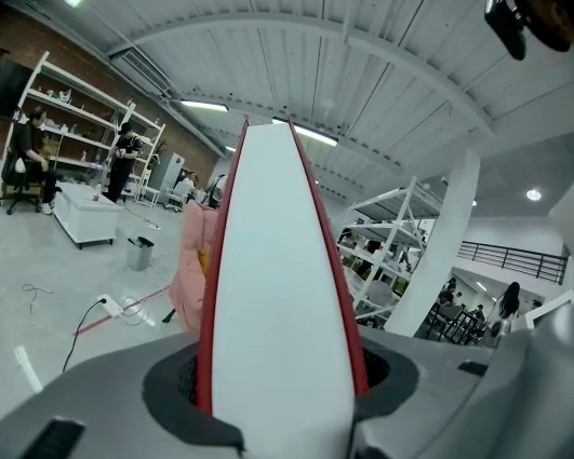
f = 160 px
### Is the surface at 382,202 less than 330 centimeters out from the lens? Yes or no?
yes

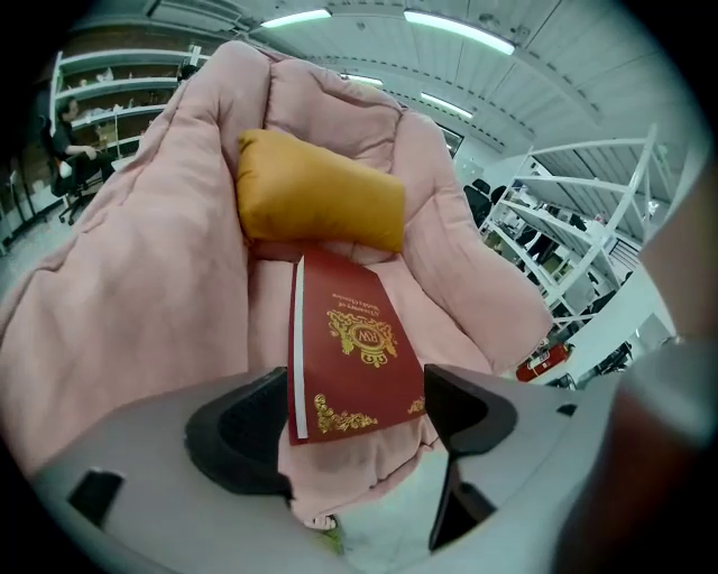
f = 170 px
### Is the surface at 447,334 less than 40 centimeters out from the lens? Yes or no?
yes

